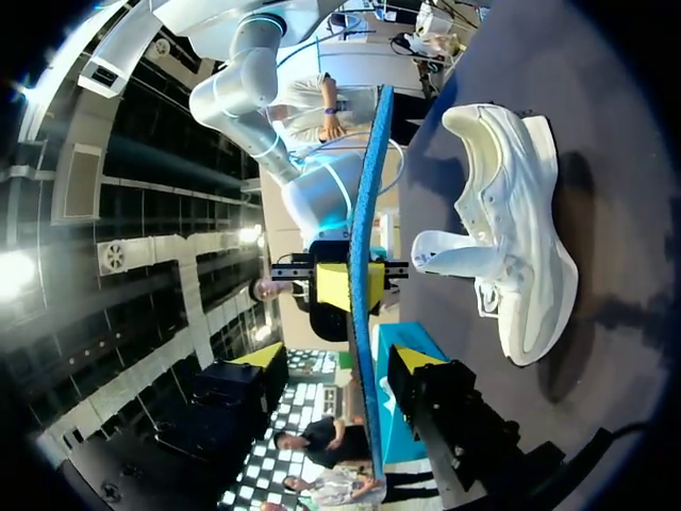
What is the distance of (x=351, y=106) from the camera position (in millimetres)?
1109

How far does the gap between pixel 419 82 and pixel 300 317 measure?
3164 millimetres

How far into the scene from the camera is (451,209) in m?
0.45

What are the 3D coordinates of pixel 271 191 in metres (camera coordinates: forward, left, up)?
(2.181, 0.691, 0.720)

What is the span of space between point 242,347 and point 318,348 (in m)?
5.00

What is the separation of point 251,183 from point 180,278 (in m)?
3.50

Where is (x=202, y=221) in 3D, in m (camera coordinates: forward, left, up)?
(4.966, 3.490, 0.995)

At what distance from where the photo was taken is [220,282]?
566.4 centimetres

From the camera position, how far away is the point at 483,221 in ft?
0.65

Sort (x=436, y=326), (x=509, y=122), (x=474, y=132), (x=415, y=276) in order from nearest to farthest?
1. (x=509, y=122)
2. (x=474, y=132)
3. (x=436, y=326)
4. (x=415, y=276)

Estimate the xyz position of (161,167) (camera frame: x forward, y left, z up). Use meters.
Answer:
(3.285, 3.684, 1.932)

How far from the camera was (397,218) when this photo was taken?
1782 millimetres

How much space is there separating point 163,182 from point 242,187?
2.72 meters

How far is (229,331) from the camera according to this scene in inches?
228.78

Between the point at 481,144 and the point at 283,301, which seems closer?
the point at 481,144

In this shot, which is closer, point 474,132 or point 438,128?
point 474,132

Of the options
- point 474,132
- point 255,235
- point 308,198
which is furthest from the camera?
point 255,235

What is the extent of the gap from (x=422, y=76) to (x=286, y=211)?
2.27 m

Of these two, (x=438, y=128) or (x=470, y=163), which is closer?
(x=470, y=163)

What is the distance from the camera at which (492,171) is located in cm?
19.3

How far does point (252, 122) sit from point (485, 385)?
2.337 feet

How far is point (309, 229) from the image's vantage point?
1.236ft

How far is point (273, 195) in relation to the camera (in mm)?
2195
